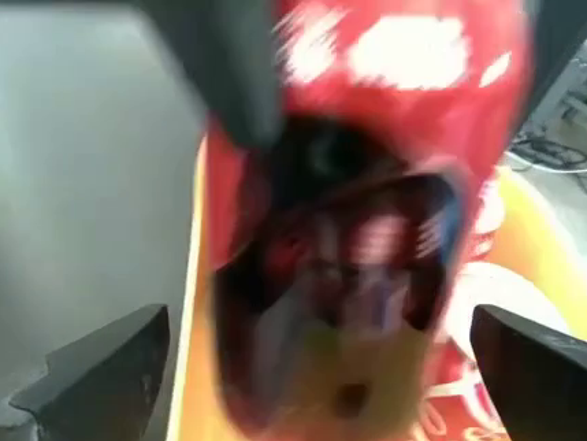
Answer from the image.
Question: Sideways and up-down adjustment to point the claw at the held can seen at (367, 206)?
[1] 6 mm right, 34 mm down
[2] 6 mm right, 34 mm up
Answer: 2

